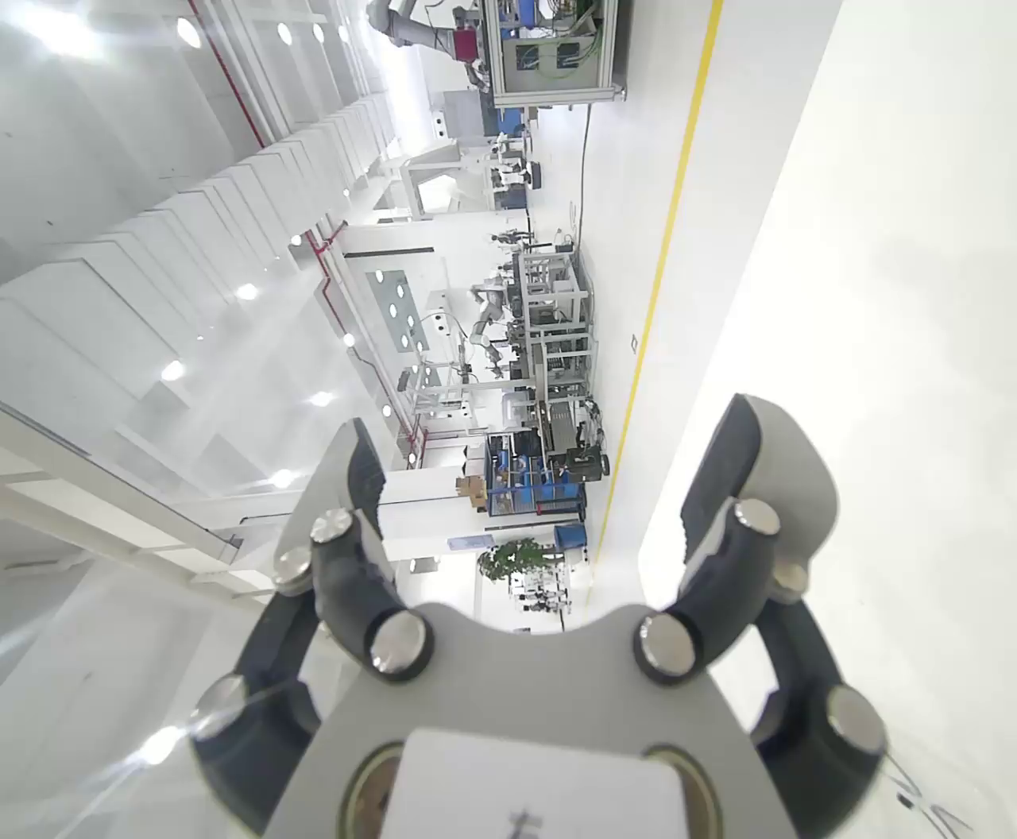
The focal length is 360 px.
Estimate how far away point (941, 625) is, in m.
0.202
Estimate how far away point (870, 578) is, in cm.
24.6
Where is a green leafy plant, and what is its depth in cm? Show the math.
Pixel: (513, 558)
Endpoints: (479, 569), (544, 548)
Apparent span = √((544 - 479)² + (569 - 548)²) = 68 px
Real span ≈ 117.4 cm
Distance = focal length · real span / apparent span = 360 · 117.4 / 68 = 621.5 cm
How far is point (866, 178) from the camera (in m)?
0.224
